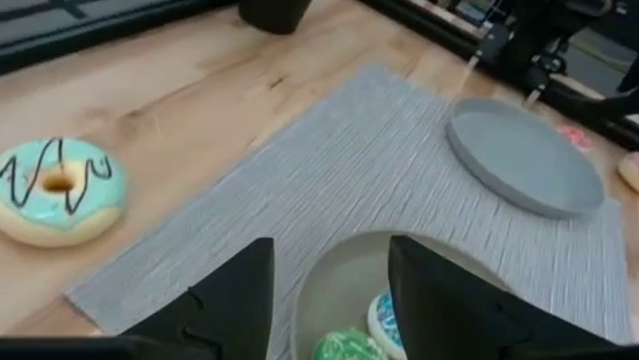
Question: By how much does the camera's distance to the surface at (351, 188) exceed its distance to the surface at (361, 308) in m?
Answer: 0.098 metres.

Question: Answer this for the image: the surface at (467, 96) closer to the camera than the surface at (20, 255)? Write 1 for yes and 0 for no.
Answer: 0

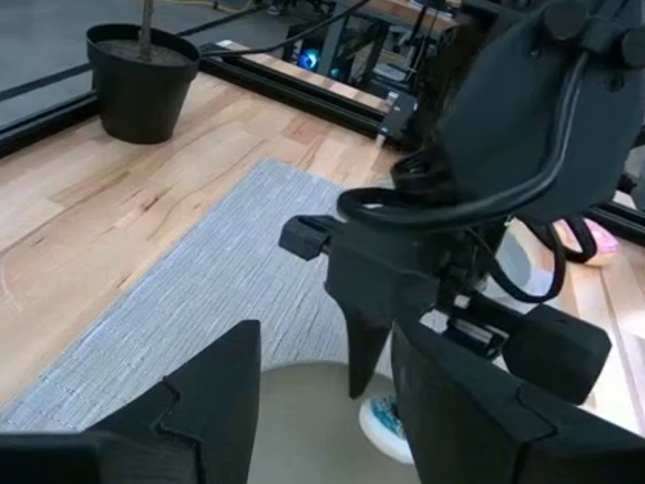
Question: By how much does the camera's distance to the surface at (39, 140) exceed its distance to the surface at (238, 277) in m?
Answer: 0.075 metres.

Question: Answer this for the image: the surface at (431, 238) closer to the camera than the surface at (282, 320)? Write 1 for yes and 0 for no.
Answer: 1

